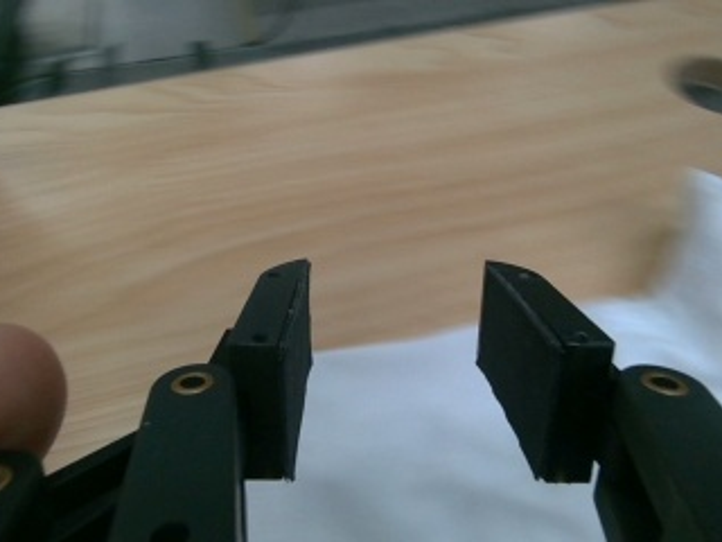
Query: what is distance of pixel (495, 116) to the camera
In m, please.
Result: Estimated at 0.237 m.
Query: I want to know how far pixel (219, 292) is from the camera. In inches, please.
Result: It's roughly 7.2 in from the lens.
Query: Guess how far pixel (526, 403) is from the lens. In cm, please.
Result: About 8.3 cm.
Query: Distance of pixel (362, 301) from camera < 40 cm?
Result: Yes.
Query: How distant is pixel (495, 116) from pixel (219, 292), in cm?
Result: About 15.3 cm, straight-line.
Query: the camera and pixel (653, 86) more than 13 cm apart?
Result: Yes.
